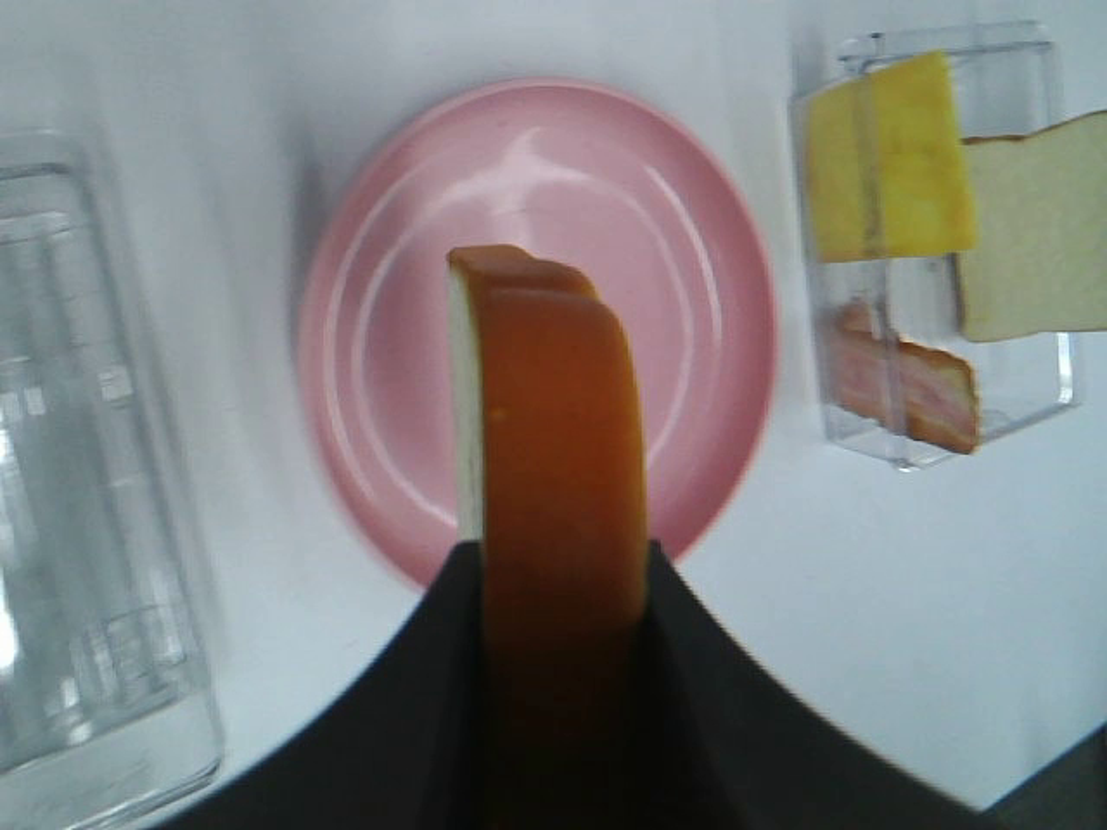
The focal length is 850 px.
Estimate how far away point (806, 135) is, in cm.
41.1
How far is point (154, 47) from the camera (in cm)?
29.2
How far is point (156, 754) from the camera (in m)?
0.300
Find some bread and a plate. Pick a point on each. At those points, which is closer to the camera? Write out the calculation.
Bread: pixel (1031, 277), depth ≈ 43.0 cm
Plate: pixel (566, 172), depth ≈ 35.4 cm
Depths: 35.4 < 43.0
Closer to the camera: plate
